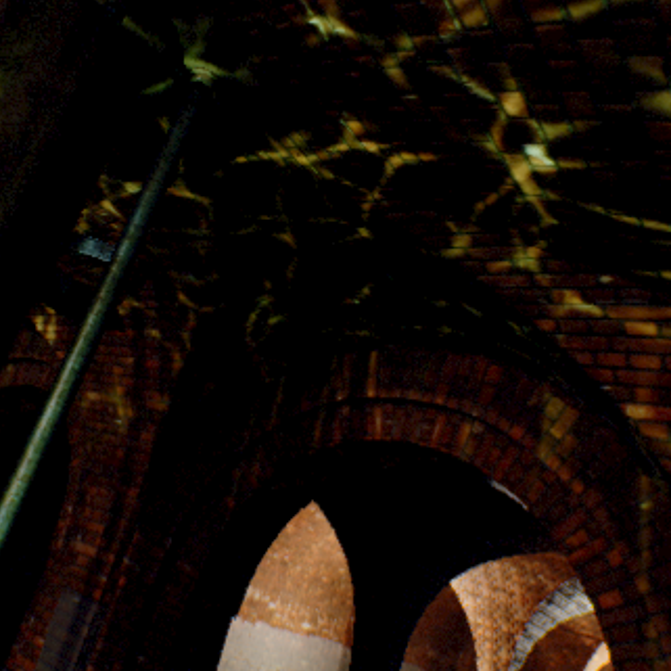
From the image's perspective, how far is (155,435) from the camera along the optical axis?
5.86m

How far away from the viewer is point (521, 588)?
44.7 feet

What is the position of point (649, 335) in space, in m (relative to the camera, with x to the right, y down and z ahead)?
(1.53, -0.04, 3.56)

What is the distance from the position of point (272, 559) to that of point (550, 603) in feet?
18.6

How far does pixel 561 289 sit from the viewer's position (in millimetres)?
3627

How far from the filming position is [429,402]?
205 inches

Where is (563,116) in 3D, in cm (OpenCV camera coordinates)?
(82, -82, 246)

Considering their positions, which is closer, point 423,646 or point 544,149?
point 544,149

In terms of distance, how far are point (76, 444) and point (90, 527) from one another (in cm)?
128

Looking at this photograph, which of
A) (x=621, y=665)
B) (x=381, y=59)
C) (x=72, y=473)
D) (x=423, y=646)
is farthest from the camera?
(x=423, y=646)

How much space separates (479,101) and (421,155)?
569 millimetres

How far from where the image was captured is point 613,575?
4.34 m

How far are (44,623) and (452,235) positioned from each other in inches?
198

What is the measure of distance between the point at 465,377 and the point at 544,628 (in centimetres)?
1119

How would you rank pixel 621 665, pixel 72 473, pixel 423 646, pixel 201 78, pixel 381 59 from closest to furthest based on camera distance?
pixel 381 59, pixel 201 78, pixel 621 665, pixel 72 473, pixel 423 646

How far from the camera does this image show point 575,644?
700 inches

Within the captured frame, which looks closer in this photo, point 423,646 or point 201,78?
point 201,78

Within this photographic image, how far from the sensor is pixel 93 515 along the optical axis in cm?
613

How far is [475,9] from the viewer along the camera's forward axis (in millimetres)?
2125

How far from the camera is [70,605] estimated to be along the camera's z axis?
588 cm

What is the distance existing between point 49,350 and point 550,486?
19.0ft

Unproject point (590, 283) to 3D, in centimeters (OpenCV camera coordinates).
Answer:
(126, -30, 353)
